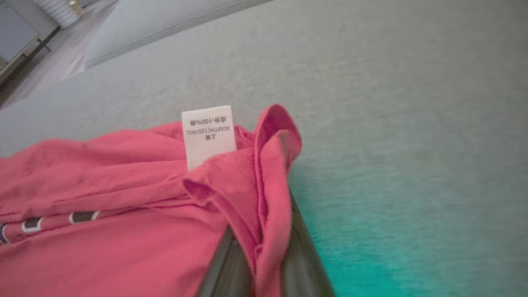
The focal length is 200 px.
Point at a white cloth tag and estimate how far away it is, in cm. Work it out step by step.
Location: (209, 136)
Edge pixels: (184, 141), (234, 134)
Size in the image = √((234 − 184)² + (141 − 134)²) = 50 px
Physical size ≈ 2.6 cm
Distance from the camera = focal length × physical size ÷ size in the image = 200 × 2.6 ÷ 50 = 10.4 cm
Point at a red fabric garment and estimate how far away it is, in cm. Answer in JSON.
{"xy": [103, 231], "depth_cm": 12.0}
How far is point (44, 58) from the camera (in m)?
1.877
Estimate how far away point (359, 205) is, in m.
0.106
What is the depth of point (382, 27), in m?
0.173
